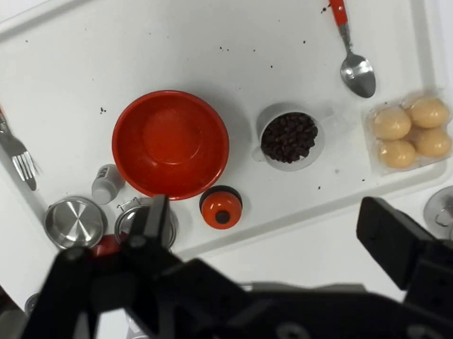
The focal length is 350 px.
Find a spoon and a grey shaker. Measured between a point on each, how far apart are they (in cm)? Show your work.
Spoon: pixel (357, 76), depth ≈ 47.8 cm
Grey shaker: pixel (105, 186), depth ≈ 52.2 cm
Gap across the image ≈ 39.2 cm
Depth gap = 52.2 − 47.8 = 4.4 cm
Straight-line distance = √(gap across the image² + depth gap²) = √(39.2² + 4.4²) = 39.4 cm
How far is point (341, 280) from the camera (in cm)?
65.0
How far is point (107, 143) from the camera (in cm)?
54.0
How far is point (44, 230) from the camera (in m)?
0.59
